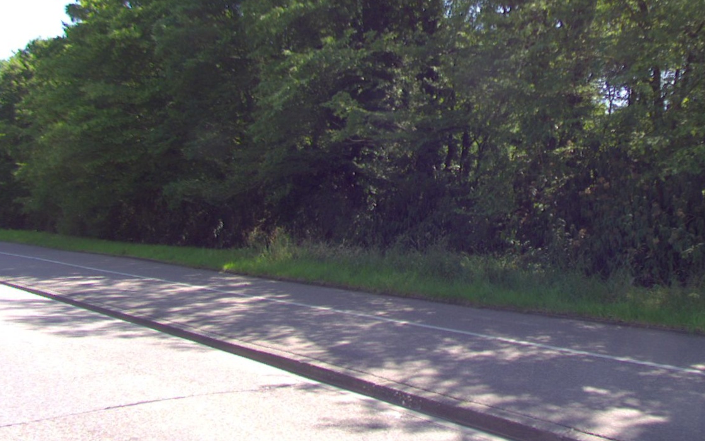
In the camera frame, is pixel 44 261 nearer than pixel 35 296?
No

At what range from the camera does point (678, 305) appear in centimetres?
869

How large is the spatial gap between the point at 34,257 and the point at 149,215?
10.2 metres

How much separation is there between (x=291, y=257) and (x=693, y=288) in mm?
9431

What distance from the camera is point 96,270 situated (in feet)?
62.7

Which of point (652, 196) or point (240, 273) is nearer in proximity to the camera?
point (652, 196)

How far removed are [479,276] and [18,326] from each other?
25.5 ft

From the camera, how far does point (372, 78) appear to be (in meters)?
20.3

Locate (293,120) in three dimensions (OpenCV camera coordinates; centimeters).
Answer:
(-162, -274, 1795)

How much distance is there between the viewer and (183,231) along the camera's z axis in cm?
3056

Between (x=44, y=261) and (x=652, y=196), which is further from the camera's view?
(x=44, y=261)

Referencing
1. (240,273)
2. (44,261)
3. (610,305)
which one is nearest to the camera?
(610,305)

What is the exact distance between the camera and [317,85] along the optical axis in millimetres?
18827

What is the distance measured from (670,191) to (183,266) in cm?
1310

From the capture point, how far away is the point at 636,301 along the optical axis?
933 centimetres

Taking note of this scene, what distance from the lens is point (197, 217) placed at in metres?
32.0

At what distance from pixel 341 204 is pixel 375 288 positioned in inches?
452

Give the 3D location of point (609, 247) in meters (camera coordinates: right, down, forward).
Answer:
(4.81, 0.50, 11.28)

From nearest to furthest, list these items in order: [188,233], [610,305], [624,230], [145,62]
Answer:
[610,305]
[624,230]
[145,62]
[188,233]

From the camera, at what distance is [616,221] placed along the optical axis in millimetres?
11137

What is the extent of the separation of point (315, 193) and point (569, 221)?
13.3 m

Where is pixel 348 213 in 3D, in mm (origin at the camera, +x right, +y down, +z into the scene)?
(-67, -242, 21416)

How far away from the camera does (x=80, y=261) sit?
22670 mm
